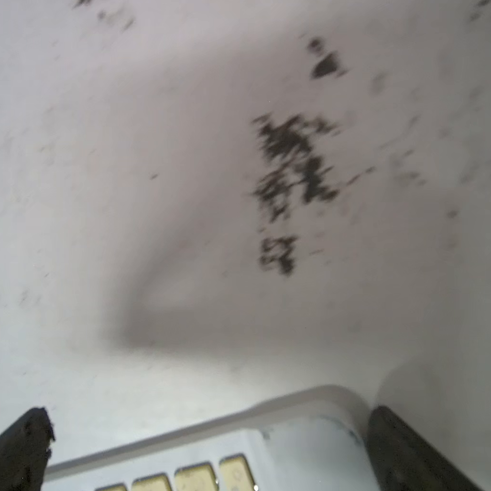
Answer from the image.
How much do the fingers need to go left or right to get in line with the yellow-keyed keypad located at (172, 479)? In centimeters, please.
1.3 centimeters left
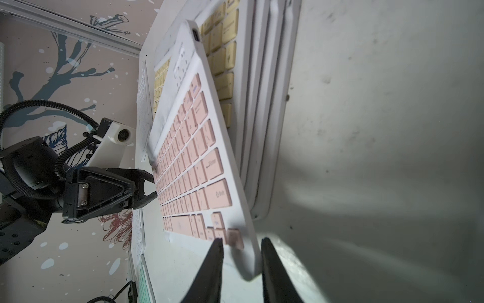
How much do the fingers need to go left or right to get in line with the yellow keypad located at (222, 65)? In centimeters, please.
1.3 centimeters left
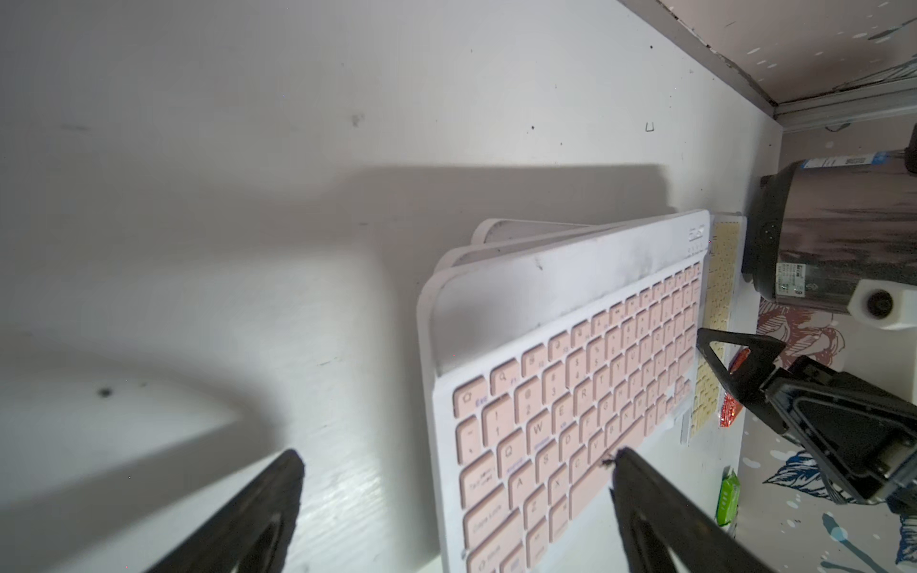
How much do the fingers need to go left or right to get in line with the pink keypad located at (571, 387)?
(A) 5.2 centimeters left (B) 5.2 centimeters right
B
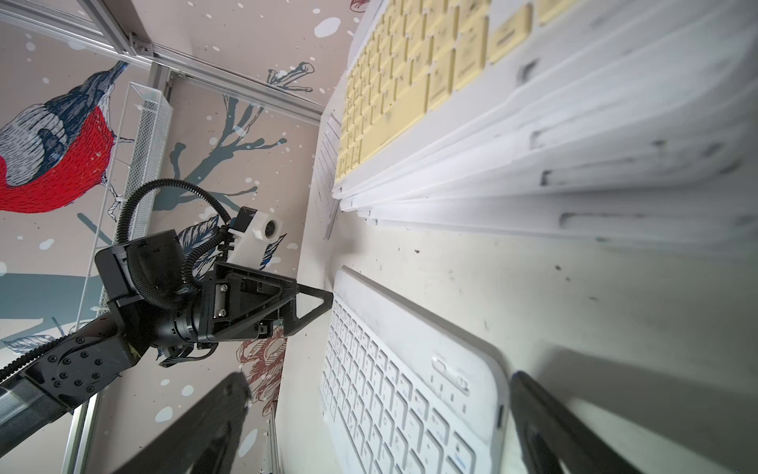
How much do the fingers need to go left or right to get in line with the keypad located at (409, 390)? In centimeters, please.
1.9 centimeters right
